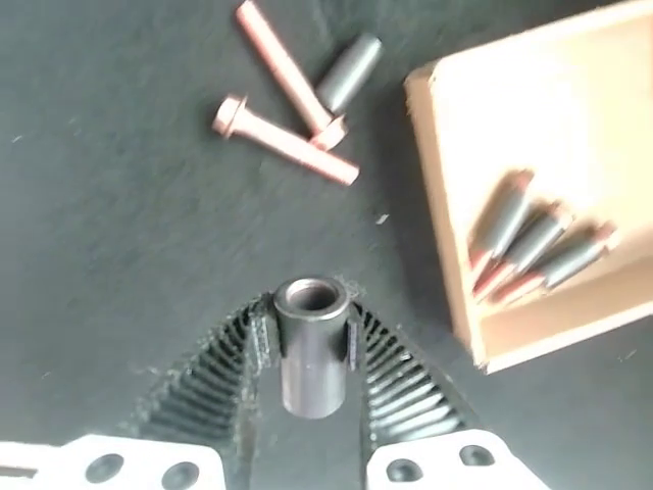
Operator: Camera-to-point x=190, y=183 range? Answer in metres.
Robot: About 0.252 m.
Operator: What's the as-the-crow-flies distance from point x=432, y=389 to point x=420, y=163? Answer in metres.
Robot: About 0.198 m apart.
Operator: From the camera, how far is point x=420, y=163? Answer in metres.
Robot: Looks like 0.274 m.
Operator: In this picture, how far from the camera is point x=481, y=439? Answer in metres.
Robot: Approximately 0.080 m.
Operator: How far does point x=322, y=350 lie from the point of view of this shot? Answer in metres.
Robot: The camera is 0.122 m from point x=322, y=350.
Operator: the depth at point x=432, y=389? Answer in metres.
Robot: Approximately 0.093 m.
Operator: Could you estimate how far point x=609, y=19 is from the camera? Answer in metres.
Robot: Its depth is about 0.235 m.
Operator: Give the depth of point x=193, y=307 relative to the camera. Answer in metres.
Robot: Roughly 0.266 m from the viewpoint.
